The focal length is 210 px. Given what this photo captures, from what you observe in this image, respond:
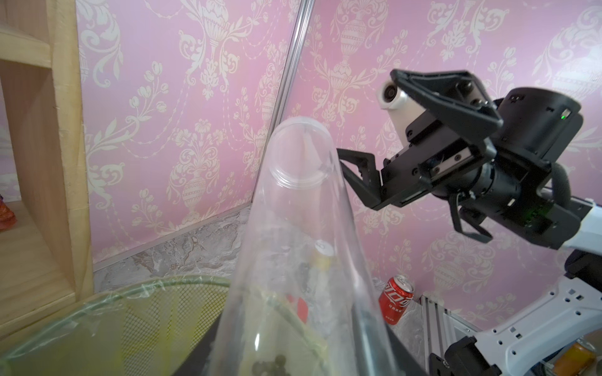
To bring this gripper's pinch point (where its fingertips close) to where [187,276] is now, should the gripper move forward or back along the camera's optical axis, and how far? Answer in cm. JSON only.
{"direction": "forward", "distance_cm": 11.0}

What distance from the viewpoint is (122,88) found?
41.0 centimetres

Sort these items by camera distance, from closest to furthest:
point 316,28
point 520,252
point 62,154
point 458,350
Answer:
point 62,154
point 458,350
point 520,252
point 316,28

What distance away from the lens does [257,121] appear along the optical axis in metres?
0.79

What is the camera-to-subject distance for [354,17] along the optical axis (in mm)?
677

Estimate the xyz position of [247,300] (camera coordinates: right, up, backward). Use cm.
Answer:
(-1.6, -3.4, -6.6)

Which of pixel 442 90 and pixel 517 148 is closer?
pixel 442 90

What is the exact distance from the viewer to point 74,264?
204 mm

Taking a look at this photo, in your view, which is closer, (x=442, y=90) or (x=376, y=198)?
(x=442, y=90)

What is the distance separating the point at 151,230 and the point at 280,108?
582 millimetres

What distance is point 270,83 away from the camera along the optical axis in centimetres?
76.0

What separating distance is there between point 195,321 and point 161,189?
446mm

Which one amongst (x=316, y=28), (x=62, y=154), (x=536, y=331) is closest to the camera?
(x=62, y=154)

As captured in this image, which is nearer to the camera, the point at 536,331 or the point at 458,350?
the point at 536,331

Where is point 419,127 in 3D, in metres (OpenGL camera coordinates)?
(0.125, 0.056, -0.219)

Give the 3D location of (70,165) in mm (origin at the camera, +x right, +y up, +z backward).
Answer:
(-188, 15, -173)

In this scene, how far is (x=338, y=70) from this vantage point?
0.73m

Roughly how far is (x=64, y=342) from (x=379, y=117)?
2.497 feet

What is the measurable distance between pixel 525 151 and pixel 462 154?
8.1 cm

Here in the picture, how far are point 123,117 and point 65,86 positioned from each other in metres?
0.34

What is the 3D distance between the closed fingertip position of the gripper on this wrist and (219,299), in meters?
0.16

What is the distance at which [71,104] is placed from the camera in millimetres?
159

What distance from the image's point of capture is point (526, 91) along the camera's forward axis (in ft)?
0.69

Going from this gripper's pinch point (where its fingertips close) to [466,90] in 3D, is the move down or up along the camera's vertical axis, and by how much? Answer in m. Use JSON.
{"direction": "up", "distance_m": 0.122}

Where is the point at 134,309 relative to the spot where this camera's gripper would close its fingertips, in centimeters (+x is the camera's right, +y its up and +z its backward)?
(-14.0, -4.9, -8.5)

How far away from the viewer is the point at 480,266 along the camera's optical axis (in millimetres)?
635

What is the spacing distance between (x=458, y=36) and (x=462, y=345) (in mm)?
691
